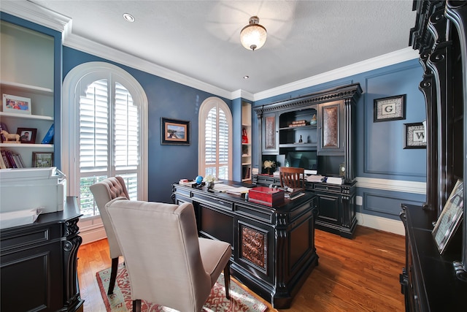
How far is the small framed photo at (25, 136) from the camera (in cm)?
210.2
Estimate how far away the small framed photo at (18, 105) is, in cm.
201.4
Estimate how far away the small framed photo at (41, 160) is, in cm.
218.0
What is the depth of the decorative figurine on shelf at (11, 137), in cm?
198.7
